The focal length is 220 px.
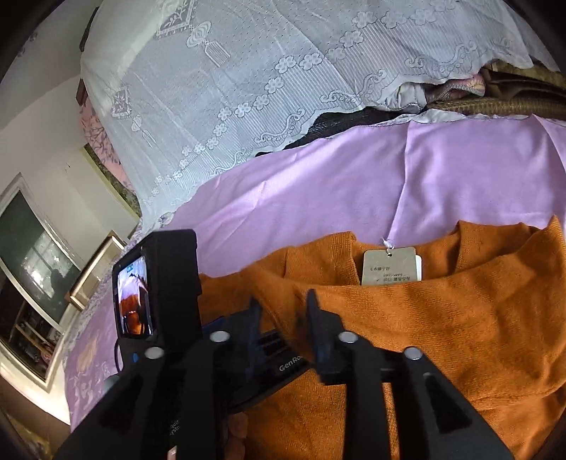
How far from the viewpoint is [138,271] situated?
101 millimetres

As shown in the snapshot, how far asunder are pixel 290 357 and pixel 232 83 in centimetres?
61.0

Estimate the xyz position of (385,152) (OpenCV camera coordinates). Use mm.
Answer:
(149, -131, 282)

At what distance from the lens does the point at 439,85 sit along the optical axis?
274mm

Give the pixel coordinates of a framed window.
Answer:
(32,255)

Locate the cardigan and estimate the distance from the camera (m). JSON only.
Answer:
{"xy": [442, 329], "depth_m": 0.106}

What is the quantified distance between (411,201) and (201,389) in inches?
9.87

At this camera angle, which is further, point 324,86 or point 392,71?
point 324,86

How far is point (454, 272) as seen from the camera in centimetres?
12.8

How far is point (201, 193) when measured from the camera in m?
0.636

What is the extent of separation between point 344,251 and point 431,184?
138mm

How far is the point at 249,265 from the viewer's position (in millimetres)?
274

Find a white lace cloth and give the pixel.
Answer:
[248,88]

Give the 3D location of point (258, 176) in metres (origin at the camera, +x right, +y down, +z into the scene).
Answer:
(-0.055, -0.134, 0.439)

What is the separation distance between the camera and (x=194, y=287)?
3.95 inches

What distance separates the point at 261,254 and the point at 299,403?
19.8cm

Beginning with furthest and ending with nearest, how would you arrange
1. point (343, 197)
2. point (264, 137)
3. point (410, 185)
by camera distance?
point (264, 137), point (343, 197), point (410, 185)

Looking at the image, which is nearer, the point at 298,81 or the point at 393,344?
the point at 393,344

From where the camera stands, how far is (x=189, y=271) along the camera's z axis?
10.2cm

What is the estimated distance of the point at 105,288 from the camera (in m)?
0.619
